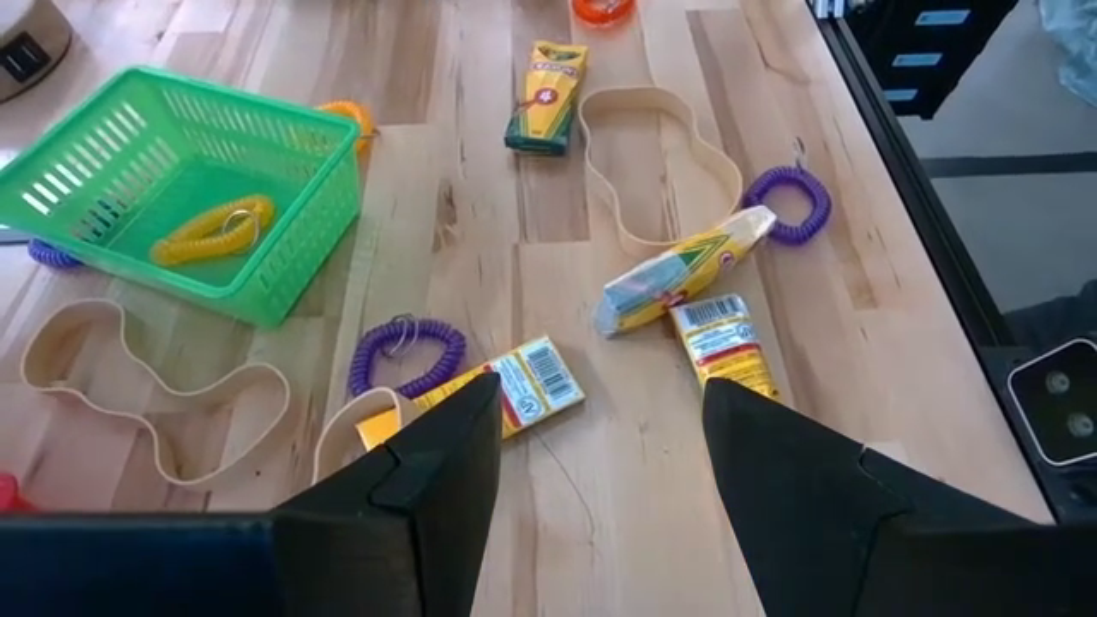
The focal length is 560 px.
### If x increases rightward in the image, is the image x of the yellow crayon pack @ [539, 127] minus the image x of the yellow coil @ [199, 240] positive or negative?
positive

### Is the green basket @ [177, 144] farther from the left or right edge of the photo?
right

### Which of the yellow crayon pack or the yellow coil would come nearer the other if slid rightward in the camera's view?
the yellow coil

